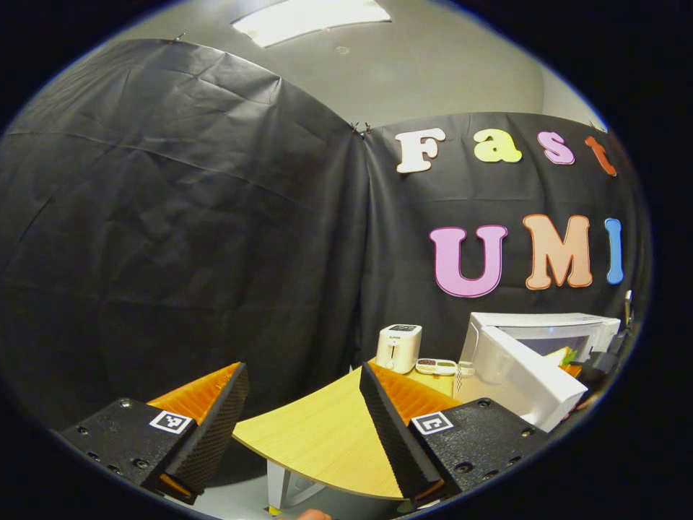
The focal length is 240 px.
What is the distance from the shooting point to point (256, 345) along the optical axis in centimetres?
50.3

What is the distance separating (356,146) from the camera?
1133 mm

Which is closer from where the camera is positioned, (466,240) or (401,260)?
(466,240)

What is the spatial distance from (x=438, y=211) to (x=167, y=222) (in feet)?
3.025

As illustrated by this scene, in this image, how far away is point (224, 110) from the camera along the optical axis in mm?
462

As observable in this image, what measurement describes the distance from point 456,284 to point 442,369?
0.349 m

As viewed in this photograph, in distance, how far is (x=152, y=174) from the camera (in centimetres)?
31.7

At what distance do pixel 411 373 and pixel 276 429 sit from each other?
1.717ft

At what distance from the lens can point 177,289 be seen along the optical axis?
361mm

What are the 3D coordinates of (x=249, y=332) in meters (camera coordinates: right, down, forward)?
(-0.227, 0.200, 0.492)

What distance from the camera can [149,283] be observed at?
31.4 centimetres

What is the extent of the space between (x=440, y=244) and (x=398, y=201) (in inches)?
11.95

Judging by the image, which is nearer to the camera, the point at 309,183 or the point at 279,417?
the point at 279,417

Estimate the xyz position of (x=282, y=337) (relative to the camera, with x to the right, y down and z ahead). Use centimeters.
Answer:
(-16.7, 24.1, 57.7)

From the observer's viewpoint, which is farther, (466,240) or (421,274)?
(421,274)

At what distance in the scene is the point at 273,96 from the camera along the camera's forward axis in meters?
0.619

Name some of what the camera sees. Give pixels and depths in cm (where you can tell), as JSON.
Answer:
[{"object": "sandwich", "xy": [565, 355]}, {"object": "microwave", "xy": [540, 325]}, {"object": "white toaster", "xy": [399, 348], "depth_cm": 63.9}, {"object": "yellow wooden table", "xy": [312, 433], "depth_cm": 29.5}]

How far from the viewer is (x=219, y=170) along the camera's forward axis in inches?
17.97
